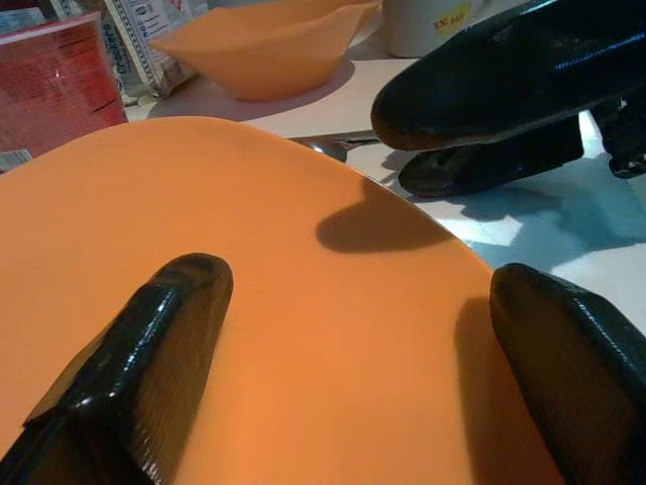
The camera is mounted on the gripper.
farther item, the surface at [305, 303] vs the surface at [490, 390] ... the surface at [305, 303]
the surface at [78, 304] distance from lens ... 11 cm
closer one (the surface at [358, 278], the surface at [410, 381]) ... the surface at [410, 381]
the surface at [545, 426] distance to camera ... 7 cm
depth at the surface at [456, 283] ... 11 cm
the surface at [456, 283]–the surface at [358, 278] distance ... 3 cm
